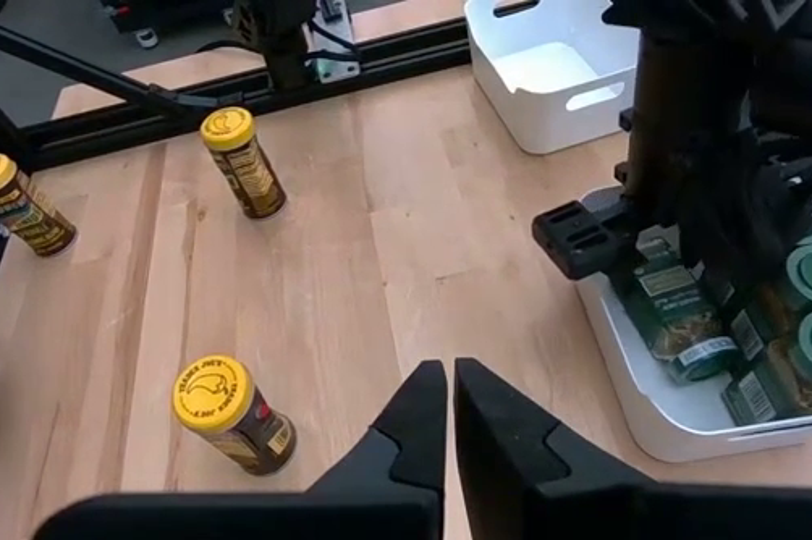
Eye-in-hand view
To drag the green-lidded spice jar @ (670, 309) away from the yellow lid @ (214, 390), should I pull it leftward in the picture? -> no
Which direction should the yellow lid be nudged, right or left, to bring it sideways toward the green-lidded spice jar in the picture? -> right
